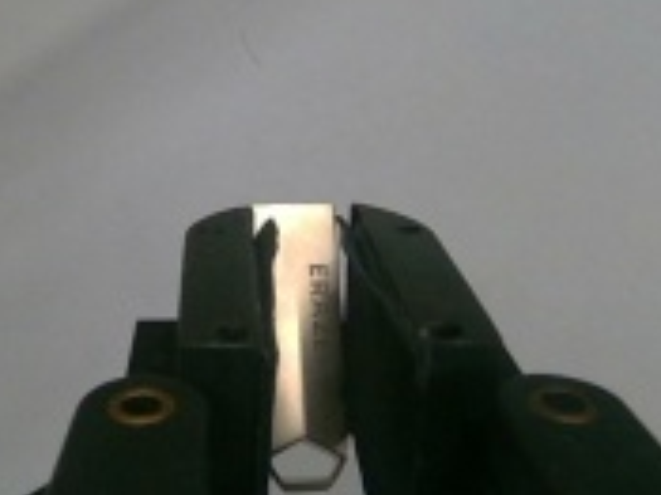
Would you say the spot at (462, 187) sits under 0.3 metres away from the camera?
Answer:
Yes.
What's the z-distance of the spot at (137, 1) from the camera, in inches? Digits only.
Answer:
8.0
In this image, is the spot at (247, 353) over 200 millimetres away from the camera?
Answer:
No.
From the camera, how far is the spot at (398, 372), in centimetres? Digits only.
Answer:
8.0
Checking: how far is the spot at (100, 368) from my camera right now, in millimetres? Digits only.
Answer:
162
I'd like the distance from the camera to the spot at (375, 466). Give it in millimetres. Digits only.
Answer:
86
